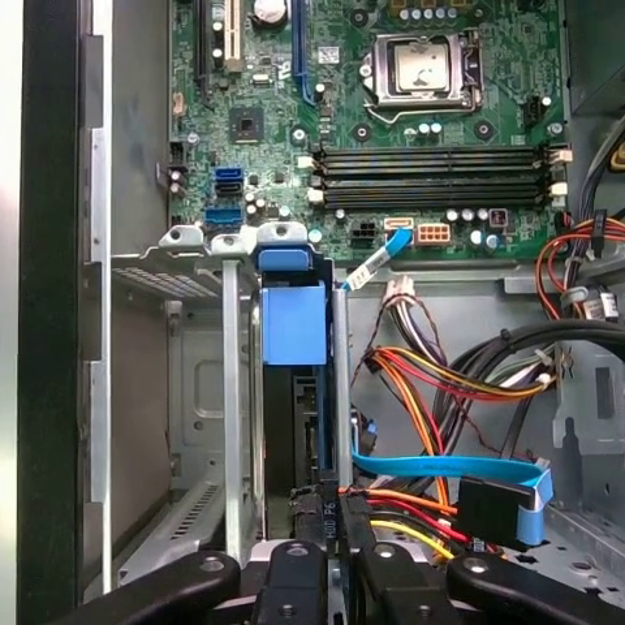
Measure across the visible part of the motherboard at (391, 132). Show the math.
True size ≈ 24.7 cm
Edge pixels: (172, 132), (564, 132)
Size in the image = 564 − 172 = 392 px
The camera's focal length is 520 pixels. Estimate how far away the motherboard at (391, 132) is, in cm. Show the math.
Distance from the camera = focal length × true size ÷ size in the image = 520 × 24.7 ÷ 392 = 32.8 cm
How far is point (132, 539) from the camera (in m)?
0.227
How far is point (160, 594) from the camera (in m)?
0.095
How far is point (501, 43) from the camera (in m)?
0.325
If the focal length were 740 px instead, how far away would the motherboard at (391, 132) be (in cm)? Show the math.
Distance from the camera = focal length × true size ÷ size in the image = 740 × 24.7 ÷ 392 = 46.6 cm
